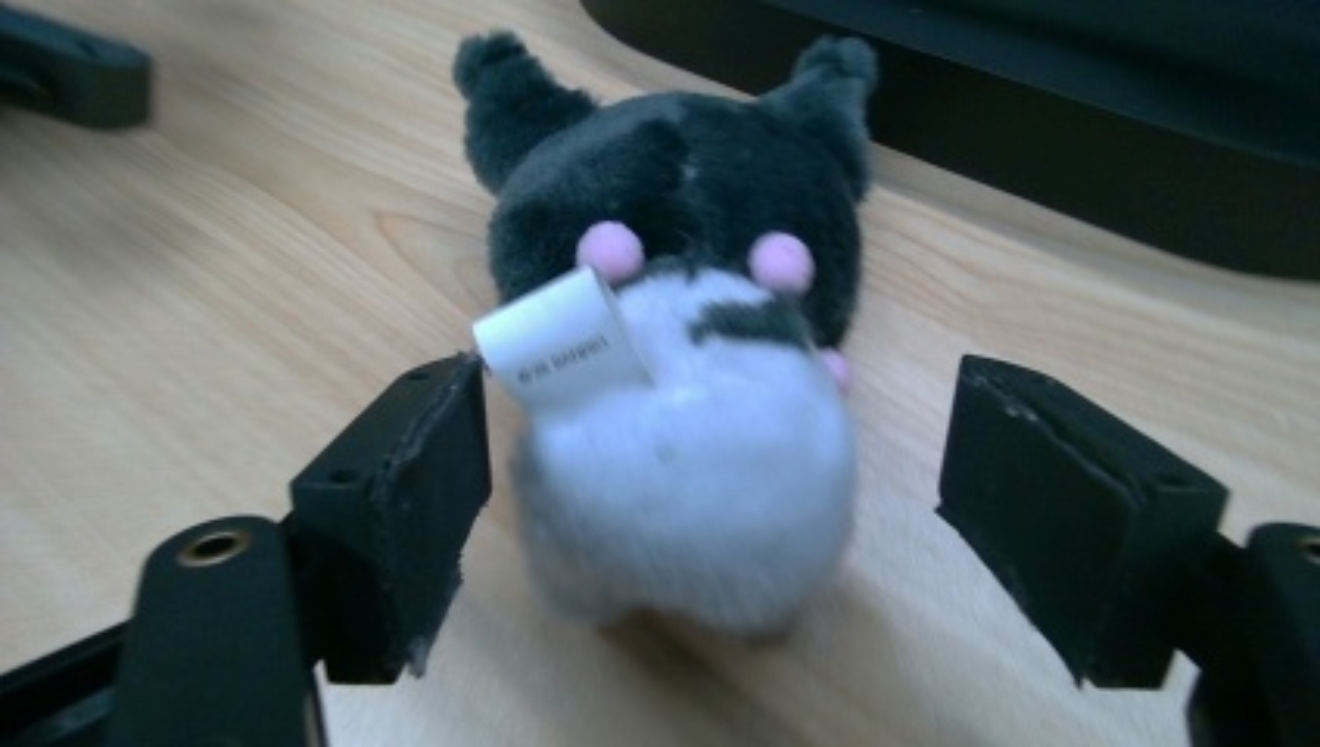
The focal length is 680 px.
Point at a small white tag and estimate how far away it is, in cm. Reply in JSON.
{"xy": [552, 340], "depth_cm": 8.2}
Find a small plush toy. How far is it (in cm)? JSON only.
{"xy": [680, 191], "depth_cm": 11.2}
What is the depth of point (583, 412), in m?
0.085
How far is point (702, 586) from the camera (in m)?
0.087
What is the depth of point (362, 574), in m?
0.065
